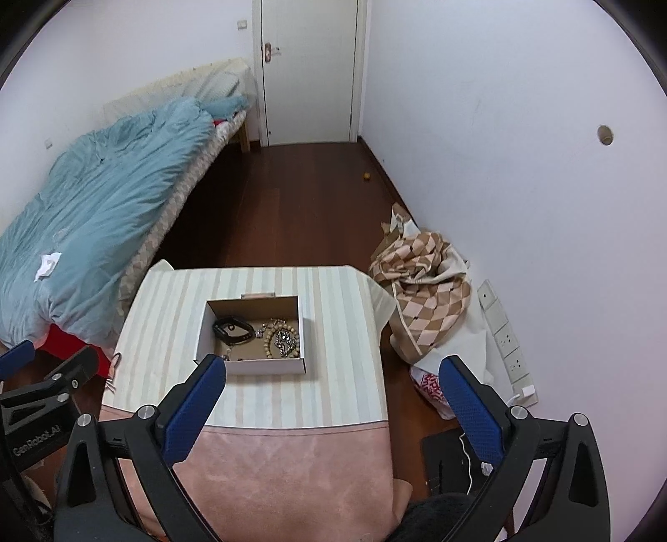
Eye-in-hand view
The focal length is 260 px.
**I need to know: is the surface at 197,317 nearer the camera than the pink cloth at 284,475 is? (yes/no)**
no

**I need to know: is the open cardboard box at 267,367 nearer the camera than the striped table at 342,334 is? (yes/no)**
yes

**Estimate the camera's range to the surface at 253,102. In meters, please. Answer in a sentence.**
In camera coordinates, the surface at 253,102 has a depth of 1.729 meters.

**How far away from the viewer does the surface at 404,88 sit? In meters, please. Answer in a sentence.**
The z-distance from the camera to the surface at 404,88 is 1.102 meters.

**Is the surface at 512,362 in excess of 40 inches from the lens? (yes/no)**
no

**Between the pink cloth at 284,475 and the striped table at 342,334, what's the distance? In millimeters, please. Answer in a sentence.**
The pink cloth at 284,475 and the striped table at 342,334 sit about 278 millimeters from each other.

